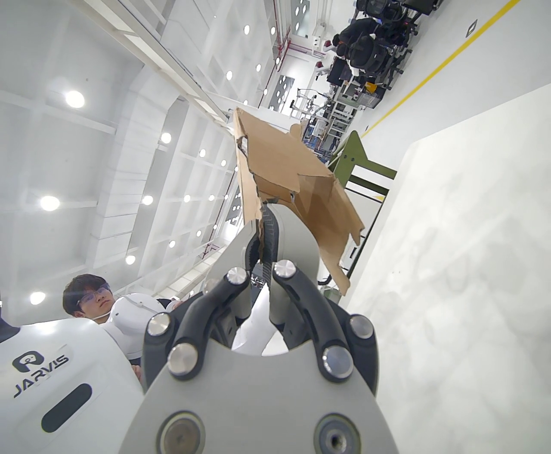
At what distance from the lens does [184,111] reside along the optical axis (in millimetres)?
4637

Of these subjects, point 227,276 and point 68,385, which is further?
point 68,385

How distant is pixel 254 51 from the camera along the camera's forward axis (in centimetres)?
584.1

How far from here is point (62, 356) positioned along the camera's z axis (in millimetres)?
263

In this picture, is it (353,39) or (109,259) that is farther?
(109,259)

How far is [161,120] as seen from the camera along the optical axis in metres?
3.982

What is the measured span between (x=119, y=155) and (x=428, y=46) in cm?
496.7

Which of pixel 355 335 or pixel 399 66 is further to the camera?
pixel 399 66

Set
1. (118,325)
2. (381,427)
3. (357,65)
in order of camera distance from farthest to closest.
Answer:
(357,65) → (118,325) → (381,427)

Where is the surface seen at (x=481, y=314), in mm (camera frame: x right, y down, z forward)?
(268, 121, 232)

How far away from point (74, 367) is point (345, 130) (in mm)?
6897

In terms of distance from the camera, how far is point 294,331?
3.29 inches

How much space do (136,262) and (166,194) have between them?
5.804ft

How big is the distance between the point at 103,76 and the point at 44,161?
1.528m

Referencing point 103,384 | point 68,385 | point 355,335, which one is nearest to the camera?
point 355,335

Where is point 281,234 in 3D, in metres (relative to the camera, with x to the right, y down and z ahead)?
(0.007, 0.008, 0.101)

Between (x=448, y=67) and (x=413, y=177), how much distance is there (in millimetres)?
2302

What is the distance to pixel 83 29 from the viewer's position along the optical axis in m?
2.422

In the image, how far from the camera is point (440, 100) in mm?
1756

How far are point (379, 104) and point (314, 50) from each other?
12.515 ft

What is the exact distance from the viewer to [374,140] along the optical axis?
11.551 feet

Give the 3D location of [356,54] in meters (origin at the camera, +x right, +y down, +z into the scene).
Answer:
(1.520, -2.801, 3.355)

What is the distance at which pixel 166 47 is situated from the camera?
10.988ft
